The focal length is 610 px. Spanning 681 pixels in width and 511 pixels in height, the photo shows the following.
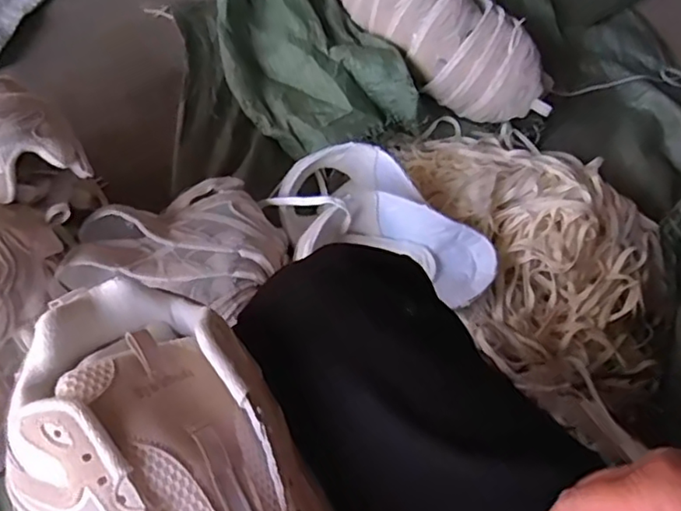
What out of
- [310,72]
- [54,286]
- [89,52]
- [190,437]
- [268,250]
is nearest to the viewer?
[190,437]

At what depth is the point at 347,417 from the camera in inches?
12.95

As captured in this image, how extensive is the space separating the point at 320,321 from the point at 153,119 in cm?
69.3

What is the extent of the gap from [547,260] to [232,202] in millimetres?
383

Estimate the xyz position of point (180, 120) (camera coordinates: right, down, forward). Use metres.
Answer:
(-0.242, -0.205, 0.924)

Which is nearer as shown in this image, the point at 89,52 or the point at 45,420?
the point at 45,420

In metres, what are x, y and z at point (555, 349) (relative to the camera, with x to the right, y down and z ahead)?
(0.261, 0.114, 0.733)

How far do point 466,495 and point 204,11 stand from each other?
3.146 feet

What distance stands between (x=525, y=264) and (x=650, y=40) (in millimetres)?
636

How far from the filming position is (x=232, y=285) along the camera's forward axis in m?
0.661

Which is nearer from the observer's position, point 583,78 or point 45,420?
point 45,420

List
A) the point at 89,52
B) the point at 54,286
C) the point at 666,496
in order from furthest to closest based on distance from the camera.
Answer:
the point at 89,52
the point at 54,286
the point at 666,496

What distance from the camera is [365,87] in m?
0.901

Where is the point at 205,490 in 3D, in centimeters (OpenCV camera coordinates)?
(-5.9, 10.3, 27.5)

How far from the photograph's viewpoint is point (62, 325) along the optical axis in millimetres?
317

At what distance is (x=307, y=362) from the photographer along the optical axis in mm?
330

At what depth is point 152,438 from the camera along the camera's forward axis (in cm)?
27.4

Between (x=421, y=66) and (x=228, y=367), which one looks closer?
(x=228, y=367)

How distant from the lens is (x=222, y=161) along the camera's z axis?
89.8 cm

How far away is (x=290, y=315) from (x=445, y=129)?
2.182ft

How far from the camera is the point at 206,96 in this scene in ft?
3.114

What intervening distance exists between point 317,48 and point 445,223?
0.356 meters

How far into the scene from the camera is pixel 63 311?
1.040ft
